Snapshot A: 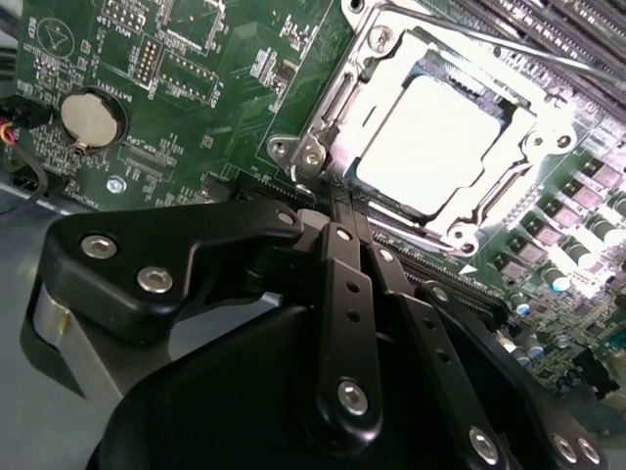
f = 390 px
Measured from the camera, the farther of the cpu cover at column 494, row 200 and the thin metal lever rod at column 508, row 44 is the cpu cover.
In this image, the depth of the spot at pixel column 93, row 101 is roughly 5 inches.
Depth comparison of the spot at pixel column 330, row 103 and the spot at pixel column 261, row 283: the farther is the spot at pixel column 330, row 103.
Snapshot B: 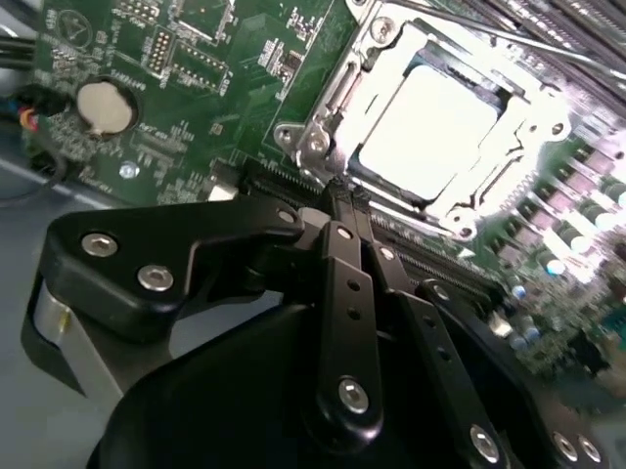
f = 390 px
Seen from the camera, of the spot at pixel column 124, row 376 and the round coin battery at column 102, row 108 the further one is the round coin battery at column 102, row 108.
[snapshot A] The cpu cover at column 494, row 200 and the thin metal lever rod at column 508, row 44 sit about 2 inches from each other.
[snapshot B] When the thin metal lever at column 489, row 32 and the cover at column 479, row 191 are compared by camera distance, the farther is the cover.
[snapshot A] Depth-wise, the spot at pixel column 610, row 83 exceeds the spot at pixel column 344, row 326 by 2 inches.
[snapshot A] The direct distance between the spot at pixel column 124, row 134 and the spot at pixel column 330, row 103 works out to 3 inches.
